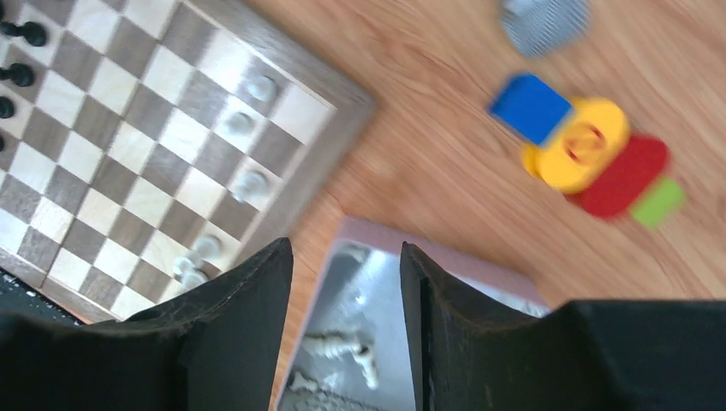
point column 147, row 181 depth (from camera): 10.8 inches
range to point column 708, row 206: 10.9 inches
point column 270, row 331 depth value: 4.4 inches
